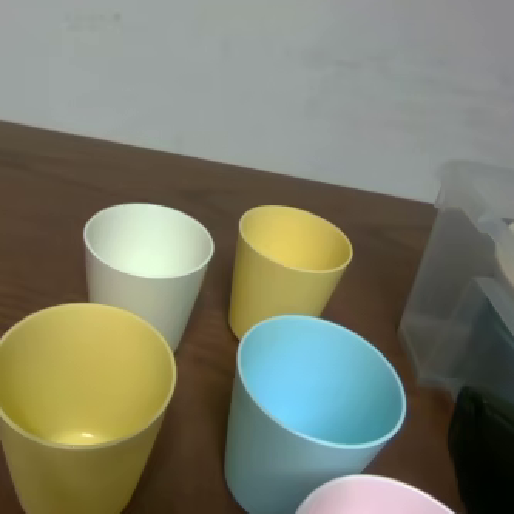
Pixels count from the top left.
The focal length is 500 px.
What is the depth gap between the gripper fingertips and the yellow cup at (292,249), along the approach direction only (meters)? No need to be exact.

I'd say 0.25m.

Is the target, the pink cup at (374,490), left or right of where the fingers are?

Hmm, right.

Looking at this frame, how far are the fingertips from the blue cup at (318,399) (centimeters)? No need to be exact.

It's 20cm.

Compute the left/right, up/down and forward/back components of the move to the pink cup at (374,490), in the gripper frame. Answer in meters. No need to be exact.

In gripper coordinates, the offset from the fingertips to the pink cup at (374,490) is 0.07m to the right, 0.11m down and 0.07m forward.

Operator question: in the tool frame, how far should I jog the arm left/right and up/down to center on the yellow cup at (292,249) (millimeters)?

Aligning the claw with the yellow cup at (292,249) in the end effector's frame takes 66mm to the right and 93mm down.

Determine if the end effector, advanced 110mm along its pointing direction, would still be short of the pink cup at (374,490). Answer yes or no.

no

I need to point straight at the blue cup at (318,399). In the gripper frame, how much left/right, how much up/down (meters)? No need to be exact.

The in-plane displacement from the gripper axis to the blue cup at (318,399) amounts to 0.06m to the right and 0.13m down.

